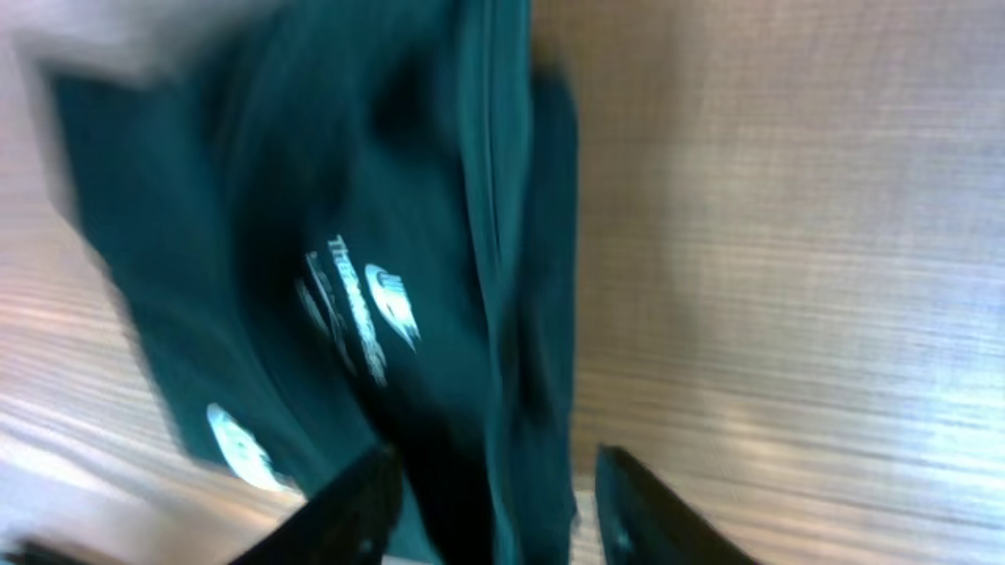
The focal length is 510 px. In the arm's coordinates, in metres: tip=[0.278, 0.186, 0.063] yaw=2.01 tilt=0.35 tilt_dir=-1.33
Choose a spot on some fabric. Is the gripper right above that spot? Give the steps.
Fabric: at (325, 185)
Going straight down, the gripper lands at: (564, 341)
Error right in the picture ≈ -0.072 m
Error up in the picture ≈ 0.039 m
Picture right, in the arm's axes = (cos(yaw), sin(yaw)) = (cos(2.01), sin(2.01)) = (-0.425, 0.905)
Picture up, in the arm's axes = (-sin(yaw), cos(yaw)) = (-0.905, -0.425)
Move = error right × picture right + error up × picture up = -0.072 × (-0.425, 0.905) + 0.039 × (-0.905, -0.425) = (-0.005, -0.082) m
New position = tip + move = (0.278, 0.186) + (-0.005, -0.082) = (0.273, 0.104) m
Distance to move = √((-0.005)² + (-0.082)²) = 0.082 m
Lined up (within 0.02 m)? 0.082 ≥ 0.02, so no
